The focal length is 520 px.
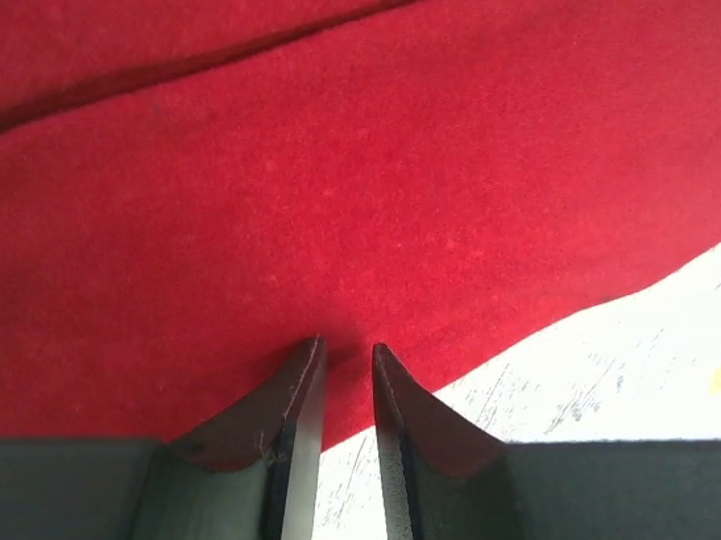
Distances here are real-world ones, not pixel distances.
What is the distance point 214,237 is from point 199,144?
22mm

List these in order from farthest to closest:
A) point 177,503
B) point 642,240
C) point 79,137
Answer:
point 642,240
point 79,137
point 177,503

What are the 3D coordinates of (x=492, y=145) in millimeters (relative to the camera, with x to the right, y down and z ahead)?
(38, -36, 153)

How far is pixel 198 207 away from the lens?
0.397ft

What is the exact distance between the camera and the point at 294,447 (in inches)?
2.98

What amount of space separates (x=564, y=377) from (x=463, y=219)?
0.337 ft

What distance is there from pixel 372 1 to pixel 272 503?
11.0cm

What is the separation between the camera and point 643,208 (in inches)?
7.57

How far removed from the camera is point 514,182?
161 millimetres

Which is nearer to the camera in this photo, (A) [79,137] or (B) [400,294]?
(A) [79,137]

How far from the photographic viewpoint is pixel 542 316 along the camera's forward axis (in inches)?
7.54

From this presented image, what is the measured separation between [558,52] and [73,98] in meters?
0.126

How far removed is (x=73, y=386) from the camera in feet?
0.404

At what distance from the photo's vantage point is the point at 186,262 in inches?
4.90

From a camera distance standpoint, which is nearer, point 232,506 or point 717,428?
point 232,506

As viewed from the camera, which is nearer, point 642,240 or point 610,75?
point 610,75

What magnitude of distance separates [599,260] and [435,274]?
0.073 m

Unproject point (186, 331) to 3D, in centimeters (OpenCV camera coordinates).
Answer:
(-4.5, 1.6, 13.1)

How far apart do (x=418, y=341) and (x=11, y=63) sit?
128 millimetres

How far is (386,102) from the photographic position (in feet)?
0.437

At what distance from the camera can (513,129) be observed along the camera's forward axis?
15.5 cm

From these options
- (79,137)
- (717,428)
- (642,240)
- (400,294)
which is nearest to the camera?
(79,137)

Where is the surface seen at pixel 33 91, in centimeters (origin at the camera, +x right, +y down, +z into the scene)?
(-6.4, -3.5, 10.0)
